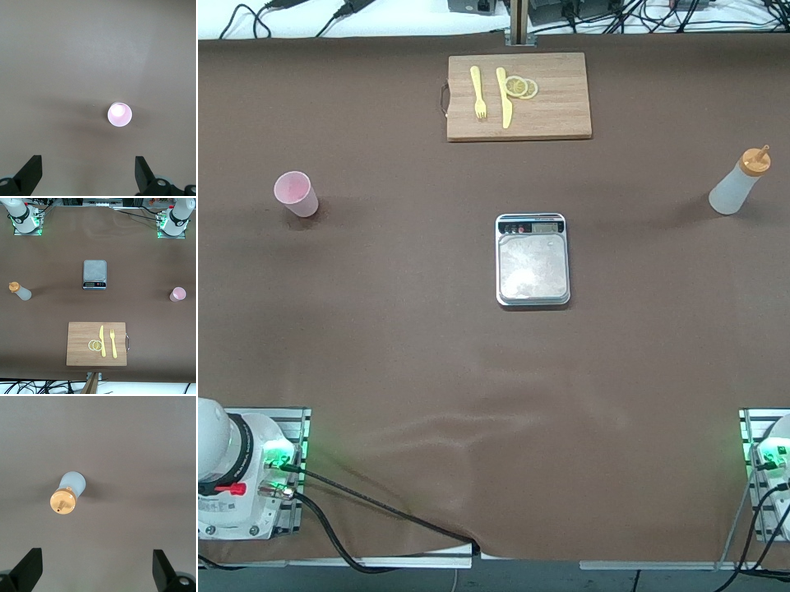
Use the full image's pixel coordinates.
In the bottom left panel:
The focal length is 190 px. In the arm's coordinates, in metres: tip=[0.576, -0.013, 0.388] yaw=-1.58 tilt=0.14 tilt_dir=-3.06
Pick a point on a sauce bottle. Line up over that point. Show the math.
Sauce bottle: pixel (69, 494)
Where the gripper would land: (104, 470)
Error right in the image: about -0.072 m
Error up in the image: about -0.019 m
Image right, in the arm's axes = (cos(yaw), sin(yaw)) = (cos(-1.58), sin(-1.58)) = (-0.009, -1.000)
Image up, in the arm's axes = (-sin(yaw), cos(yaw)) = (1.000, -0.009)
Move = error right * image right + error up * image up = -0.072 * (-0.009, -1.000) + (-0.019) * (1.000, -0.009) = (-0.018, 0.072) m
Target = tip + move = (0.576, -0.013) + (-0.018, 0.072) = (0.558, 0.059) m
Distance to move = sqrt((-0.018)^2 + 0.072^2) = 0.074 m
Lined up already (within 0.02 m)? 0.074 >= 0.02, so no
